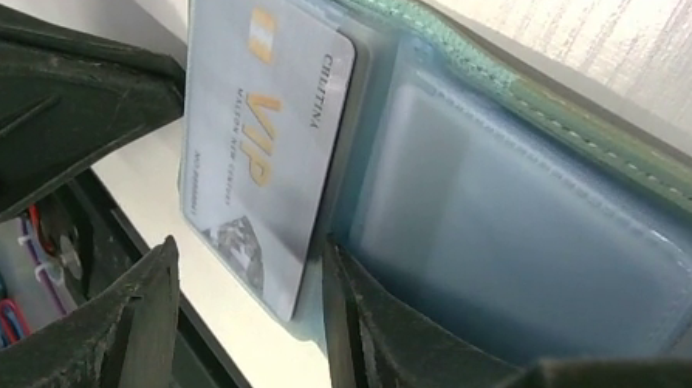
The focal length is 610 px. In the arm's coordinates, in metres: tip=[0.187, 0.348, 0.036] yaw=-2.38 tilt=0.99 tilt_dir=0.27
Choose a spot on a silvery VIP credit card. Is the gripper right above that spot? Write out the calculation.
Silvery VIP credit card: at (263, 144)
Where the gripper would land: (290, 241)
Error right in the image ≈ -0.010 m
Error up in the image ≈ 0.025 m
Image right, in the arm's axes = (cos(yaw), sin(yaw)) = (cos(-2.38), sin(-2.38)) = (-0.724, -0.690)
Image up, in the arm's axes = (-sin(yaw), cos(yaw)) = (0.690, -0.724)
Move = error right × image right + error up × image up = -0.010 × (-0.724, -0.690) + 0.025 × (0.690, -0.724) = (0.024, -0.011) m
Goal = tip + move = (0.187, 0.348) + (0.024, -0.011) = (0.211, 0.337) m
Length of the move = √(0.024² + (-0.011)²) = 0.026 m
Lined up (within 0.02 m)? 0.026 ≥ 0.02, so no
